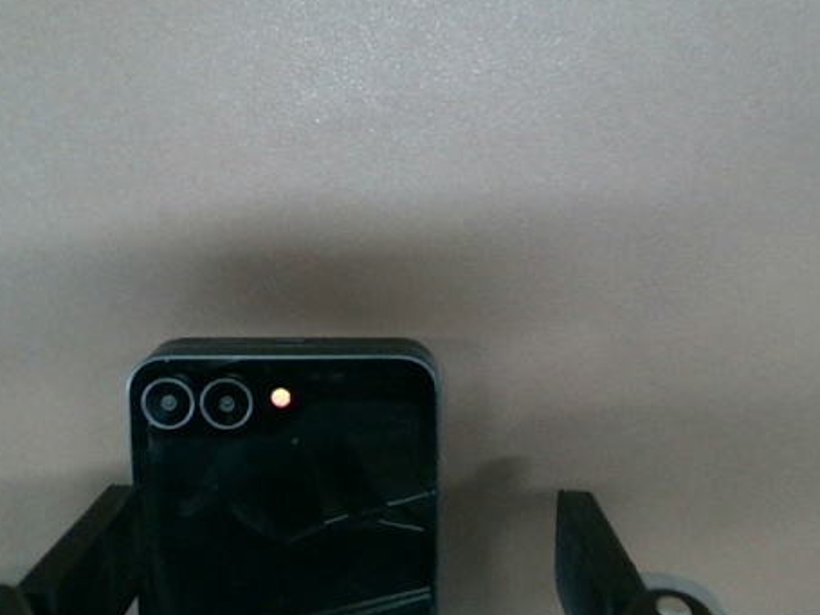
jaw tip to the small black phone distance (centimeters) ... 2
